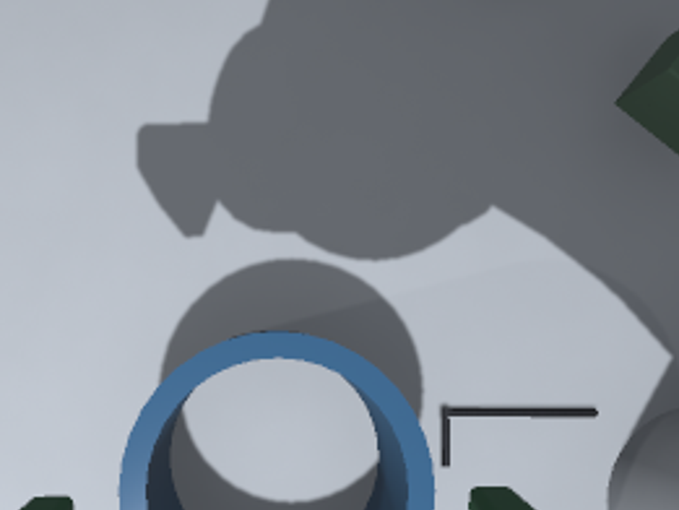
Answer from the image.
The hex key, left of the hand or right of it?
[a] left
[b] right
[b] right

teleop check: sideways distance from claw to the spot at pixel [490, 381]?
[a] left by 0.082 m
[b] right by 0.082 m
[b] right by 0.082 m

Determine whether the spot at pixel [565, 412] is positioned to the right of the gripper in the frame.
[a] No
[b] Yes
[b] Yes

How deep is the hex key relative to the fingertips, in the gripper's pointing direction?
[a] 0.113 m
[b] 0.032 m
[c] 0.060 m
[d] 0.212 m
[a] 0.113 m

